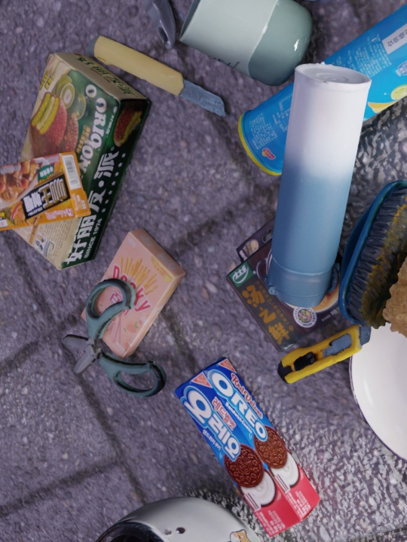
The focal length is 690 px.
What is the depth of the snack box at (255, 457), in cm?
81.2
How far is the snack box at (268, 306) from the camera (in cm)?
73.5
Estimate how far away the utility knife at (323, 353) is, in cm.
72.6
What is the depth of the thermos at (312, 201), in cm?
62.2
